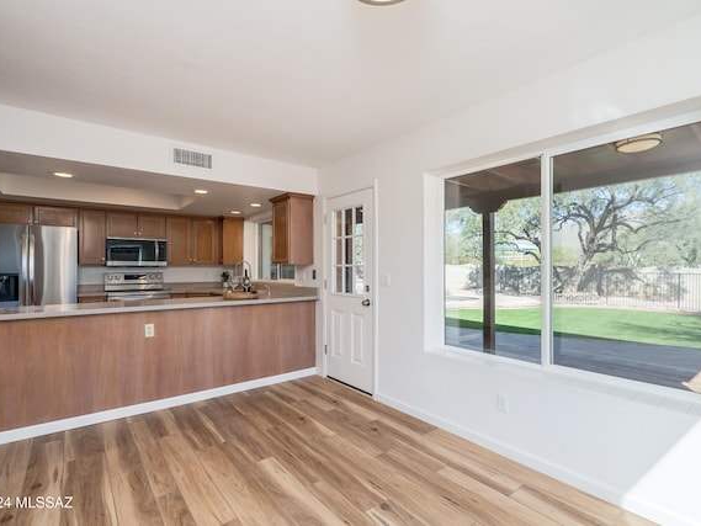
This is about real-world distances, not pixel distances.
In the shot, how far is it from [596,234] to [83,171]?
4080mm

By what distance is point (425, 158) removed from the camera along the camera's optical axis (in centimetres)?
299

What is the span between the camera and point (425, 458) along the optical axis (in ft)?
7.84

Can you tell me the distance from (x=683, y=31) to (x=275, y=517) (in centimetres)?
316

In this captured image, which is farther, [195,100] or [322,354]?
[322,354]

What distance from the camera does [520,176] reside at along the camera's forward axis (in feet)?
8.34

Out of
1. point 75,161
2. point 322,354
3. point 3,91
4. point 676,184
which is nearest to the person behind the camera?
point 676,184

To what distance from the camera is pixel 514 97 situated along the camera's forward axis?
2.37m

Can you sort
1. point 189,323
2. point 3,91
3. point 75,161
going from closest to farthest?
1. point 3,91
2. point 75,161
3. point 189,323

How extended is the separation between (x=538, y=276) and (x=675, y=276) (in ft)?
2.33

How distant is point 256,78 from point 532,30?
1.58 metres

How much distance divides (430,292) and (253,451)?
181 cm

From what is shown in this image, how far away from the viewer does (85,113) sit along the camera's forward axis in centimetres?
280

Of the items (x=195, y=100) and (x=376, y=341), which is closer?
(x=195, y=100)

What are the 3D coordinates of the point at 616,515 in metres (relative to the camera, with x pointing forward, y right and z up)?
(1.81, 1.38, -1.30)

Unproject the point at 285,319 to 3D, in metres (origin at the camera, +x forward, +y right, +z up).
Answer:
(4.20, -0.76, -0.66)

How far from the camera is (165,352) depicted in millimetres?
3440

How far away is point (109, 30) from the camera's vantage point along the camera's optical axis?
1.82m

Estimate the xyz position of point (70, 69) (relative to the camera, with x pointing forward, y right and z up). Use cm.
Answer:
(218, -166, 115)

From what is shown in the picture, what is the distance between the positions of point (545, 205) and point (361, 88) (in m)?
1.45

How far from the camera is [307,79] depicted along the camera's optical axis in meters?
2.28

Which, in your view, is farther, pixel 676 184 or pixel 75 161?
pixel 75 161

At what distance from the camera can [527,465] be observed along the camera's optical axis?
2.26 m
